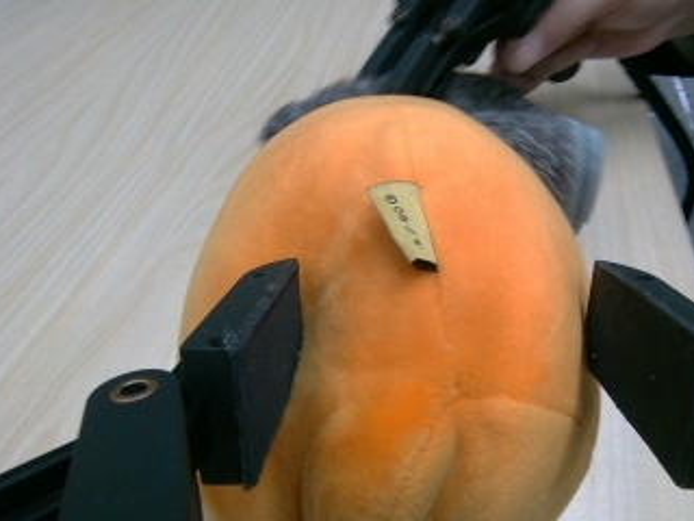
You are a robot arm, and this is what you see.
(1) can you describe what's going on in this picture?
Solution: a rounded orange plush with a small yellowish tag sits between two black gripper jaws over a pale, wood-grained table. behind it there's something grey and fuzzy, with a black device above it. a person's hand is at the top right, by the black device.
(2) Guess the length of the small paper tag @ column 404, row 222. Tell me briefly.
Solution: 2.0 cm.
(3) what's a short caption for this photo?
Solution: orange plush between black gripper jaws
